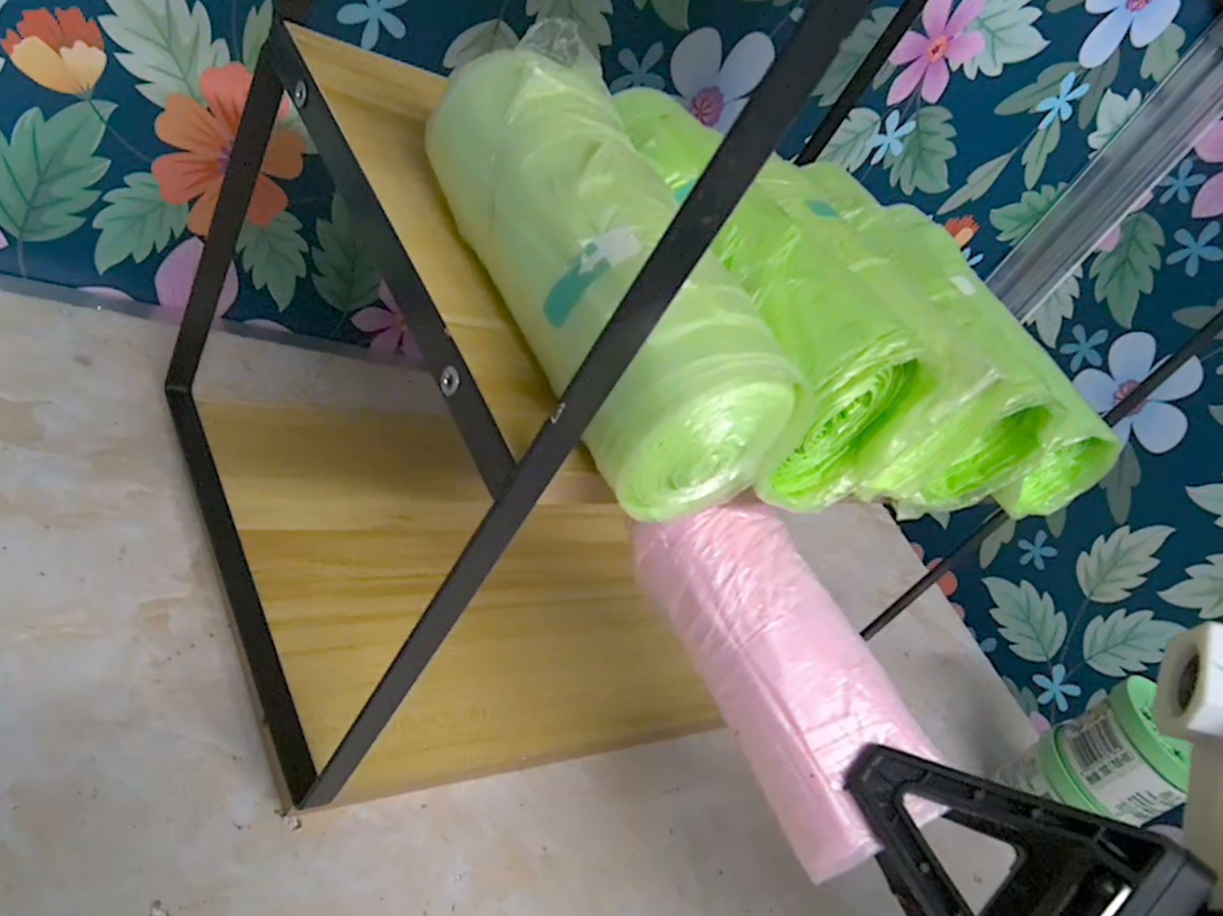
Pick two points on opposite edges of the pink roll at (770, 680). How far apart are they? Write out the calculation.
Physical size ≈ 5.2 cm
Edge pixels: (721, 709), (854, 632)
Size in pixels = √((854 − 721)² + (709 − 632)²) = 154 px
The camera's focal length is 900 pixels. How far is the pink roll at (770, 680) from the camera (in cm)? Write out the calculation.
Depth = focal length × physical size / size in pixels = 900 × 5.2 / 154 = 30.4 cm
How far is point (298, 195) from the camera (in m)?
0.477
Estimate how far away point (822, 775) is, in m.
0.283
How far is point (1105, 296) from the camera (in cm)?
70.5
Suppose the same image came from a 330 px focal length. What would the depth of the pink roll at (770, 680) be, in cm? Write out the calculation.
Depth = focal length × physical size / size in pixels = 330 × 5.2 / 154 = 11.1 cm
